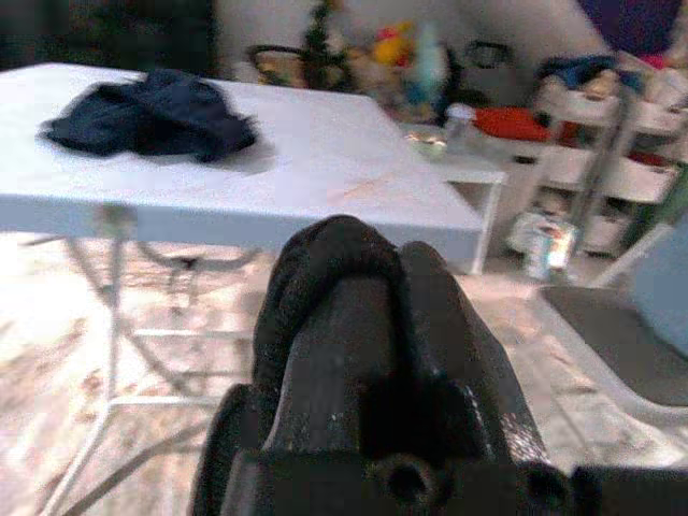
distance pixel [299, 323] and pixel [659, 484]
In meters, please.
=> Looks like 0.056 meters.
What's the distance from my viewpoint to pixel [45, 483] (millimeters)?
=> About 871 millimeters from the camera.
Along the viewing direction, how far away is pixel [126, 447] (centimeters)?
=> Pixel [126, 447] sits about 95.3 centimeters away.
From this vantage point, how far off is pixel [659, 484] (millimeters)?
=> Estimated at 61 millimeters.
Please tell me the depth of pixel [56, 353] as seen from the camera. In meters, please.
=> The depth is 1.160 meters.
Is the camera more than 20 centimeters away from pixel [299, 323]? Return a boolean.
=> False
